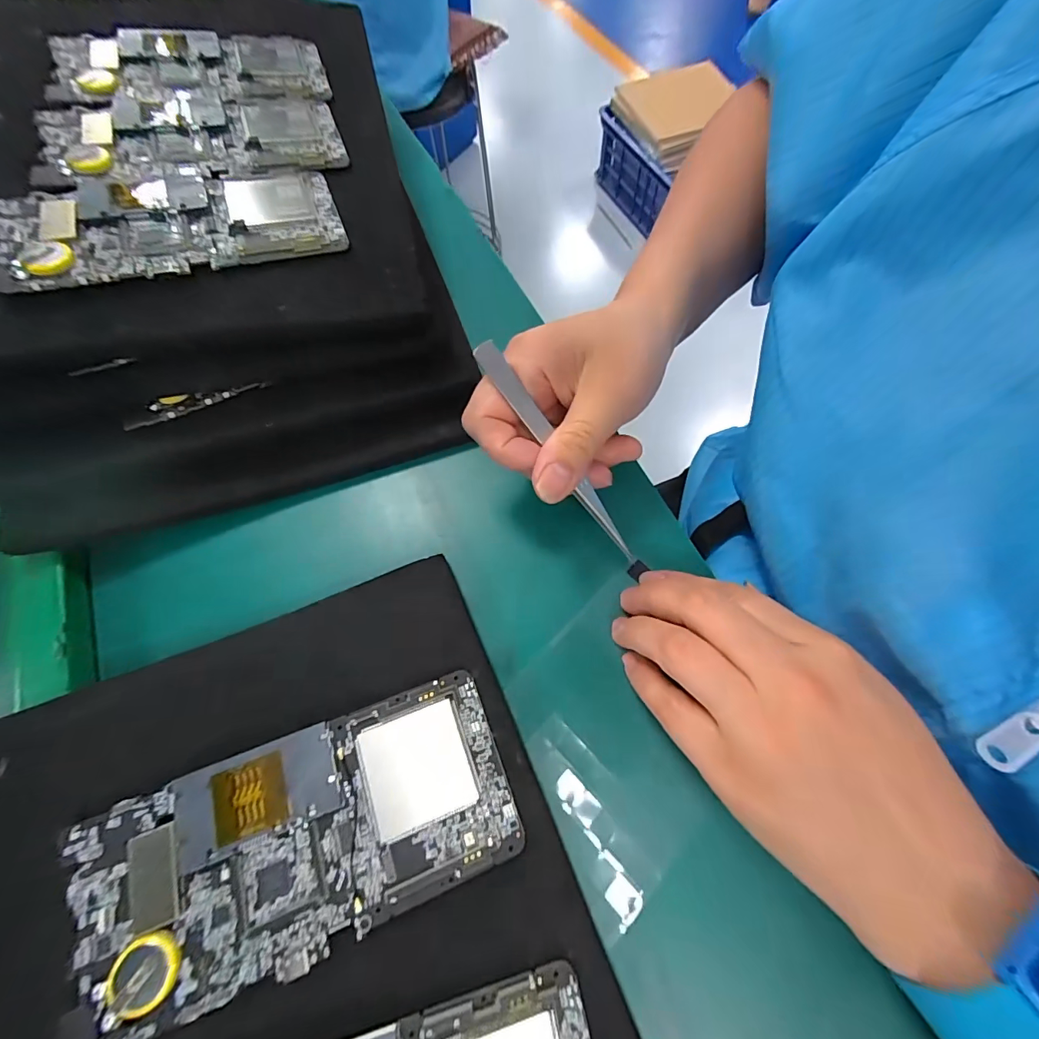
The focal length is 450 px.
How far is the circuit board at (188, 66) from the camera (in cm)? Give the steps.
Opposite edges: (52, 72), (324, 68)
True size across the line of sight ≈ 17.2 cm
Size in pixels = √((324 - 52)² + (72 - 68)²) = 272 px
Distance = focal length × true size / size in pixels = 450 × 17.2 / 272 = 28.5 cm
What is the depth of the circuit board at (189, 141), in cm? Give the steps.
Opposite edges: (39, 141), (335, 123)
True size across the line of sight ≈ 16.7 cm
Size in pixels = √((335 - 39)² + (141 - 123)²) = 297 px
Distance = focal length × true size / size in pixels = 450 × 16.7 / 297 = 25.3 cm
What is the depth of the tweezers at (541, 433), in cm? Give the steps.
Opposite edges: (479, 345), (638, 578)
True size across the line of sight ≈ 13.1 cm
Size in pixels = √((638 - 479)² + (578 - 345)²) = 282 px
Distance = focal length × true size / size in pixels = 450 × 13.1 / 282 = 20.9 cm
